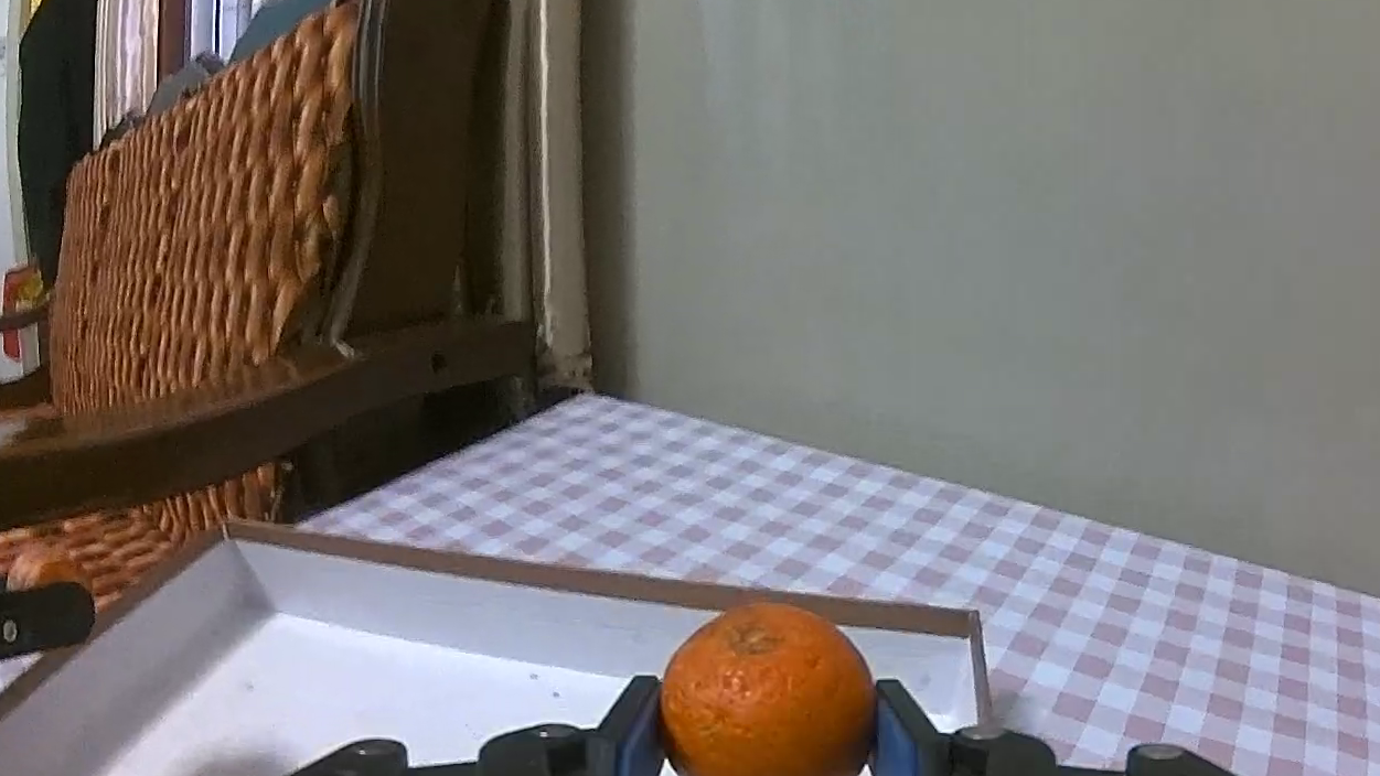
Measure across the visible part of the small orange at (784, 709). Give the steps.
Physical size ≈ 3.4 cm
Edges: (661, 709), (874, 709)
Size in the image = 874 − 661 = 213 px
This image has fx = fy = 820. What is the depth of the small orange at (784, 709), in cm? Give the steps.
Depth = focal length × physical size / size in the image = 820 × 3.4 / 213 = 13.1 cm
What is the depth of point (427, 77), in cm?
50.2
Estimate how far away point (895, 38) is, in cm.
44.3
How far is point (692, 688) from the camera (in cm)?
12.5
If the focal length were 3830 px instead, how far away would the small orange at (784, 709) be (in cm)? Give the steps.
Depth = focal length × physical size / size in the image = 3830 × 3.4 / 213 = 61.1 cm
